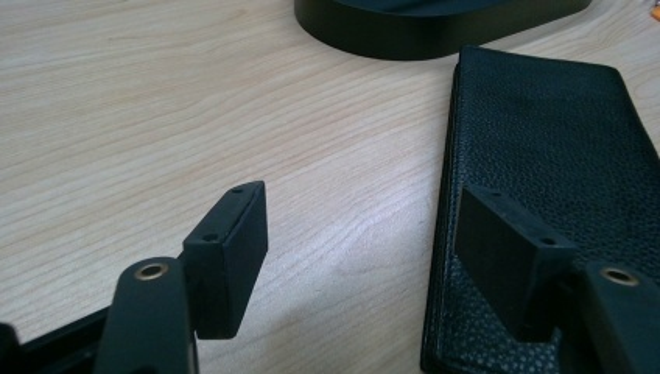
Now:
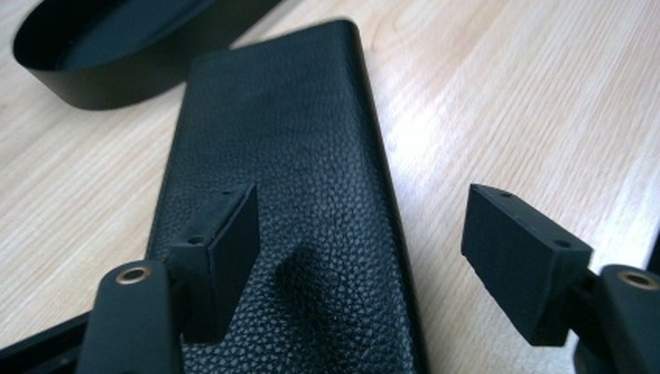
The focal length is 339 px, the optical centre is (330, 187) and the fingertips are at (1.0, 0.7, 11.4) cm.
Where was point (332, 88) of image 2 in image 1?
[611, 120]
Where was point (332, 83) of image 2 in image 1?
[611, 117]
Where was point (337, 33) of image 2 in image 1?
[609, 78]
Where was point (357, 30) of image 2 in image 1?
[624, 83]
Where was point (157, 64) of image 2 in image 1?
[411, 35]
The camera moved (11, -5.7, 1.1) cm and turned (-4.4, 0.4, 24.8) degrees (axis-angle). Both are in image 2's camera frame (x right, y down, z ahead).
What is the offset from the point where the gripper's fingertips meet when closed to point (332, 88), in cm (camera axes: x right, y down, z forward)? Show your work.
In image 1: (611, 120)
Lens distortion: small
Without the rotation = (611, 120) rotated by (4.4, -0.4, -24.8) degrees = (555, -22)
Shift in x = 555 − 332 = 223 px
Pixels from centre = 555 − 330 = 225 px
Depth = (focal length × move right − pixels from centre × move ahead) / shift = (339 × 11 − 225 × 1.1) / 223 = (3729 − 247.5) / 223 = 3481.5 / 223 = 15.6 cm
Right of the camera = (x − centre x) × depth / focal length = (332 − 330) × 15.6 / 339 = 0.1 cm
Down from the camera = (y − centre y) × depth / focal length = (88 − 187) × 15.6 / 339 = -4.6 cm
Offset = (right, down, depth) − fingertips = (0.1, -4.6, 15.6) − (1.0, 0.7, 11.4) = (-0.9, -5.3, 4.2) cm
Between the fingers? no
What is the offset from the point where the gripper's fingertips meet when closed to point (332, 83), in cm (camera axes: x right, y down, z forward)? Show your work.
In image 1: (611, 117)
Lens distortion: small
Without the rotation = (611, 117) rotated by (4.4, -0.4, -24.8) degrees = (554, -24)
Shift in x = 554 − 332 = 222 px
Pixels from centre = 554 − 330 = 224 px
Depth = (focal length × move right − pixels from centre × move ahead) / shift = (339 × 11 − 224 × 1.1) / 222 = (3729 − 246.4) / 222 = 3482.6 / 222 = 15.7 cm
Right of the camera = (x − centre x) × depth / focal length = (332 − 330) × 15.7 / 339 = 0.1 cm
Down from the camera = (y − centre y) × depth / focal length = (83 − 187) × 15.7 / 339 = -4.8 cm
Offset = (right, down, depth) − fingertips = (0.1, -4.8, 15.7) − (1.0, 0.7, 11.4) = (-0.9, -5.5, 4.3) cm
Between the fingers? no
